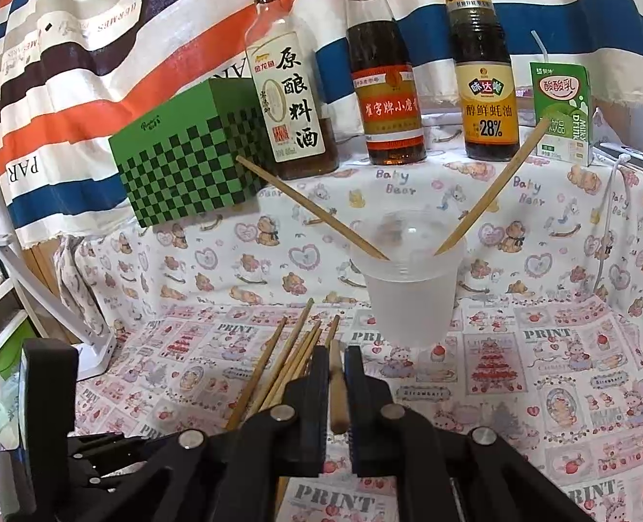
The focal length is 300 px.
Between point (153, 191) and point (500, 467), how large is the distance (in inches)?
14.78

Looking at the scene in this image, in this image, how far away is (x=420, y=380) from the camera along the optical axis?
0.22 metres

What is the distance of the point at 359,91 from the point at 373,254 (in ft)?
0.55

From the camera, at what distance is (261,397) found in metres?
0.24

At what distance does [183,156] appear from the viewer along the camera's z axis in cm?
27.1

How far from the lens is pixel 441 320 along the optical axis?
0.24 m

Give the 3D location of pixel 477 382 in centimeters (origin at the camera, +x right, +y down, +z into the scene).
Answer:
(12.7, 9.8, 20.2)

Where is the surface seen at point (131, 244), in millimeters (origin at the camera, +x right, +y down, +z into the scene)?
(-293, -30, 390)

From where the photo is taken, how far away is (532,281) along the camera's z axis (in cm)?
27.1

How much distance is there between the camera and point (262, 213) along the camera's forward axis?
31.2 cm

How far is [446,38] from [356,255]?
9.56 inches

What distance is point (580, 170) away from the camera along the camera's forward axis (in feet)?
0.65

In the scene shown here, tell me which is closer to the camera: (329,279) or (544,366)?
(544,366)

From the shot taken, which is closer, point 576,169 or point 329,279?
point 576,169

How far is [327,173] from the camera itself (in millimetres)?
308

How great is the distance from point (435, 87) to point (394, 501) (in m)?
0.37

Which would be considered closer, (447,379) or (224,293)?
(447,379)

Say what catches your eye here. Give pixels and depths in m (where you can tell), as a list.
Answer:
- single chopstick (338, 387)
- green drink carton (563, 111): 0.194 m
- translucent plastic cup (410, 290): 0.212 m
- white cable (606, 215)
- green checkered box (183, 174): 0.282 m
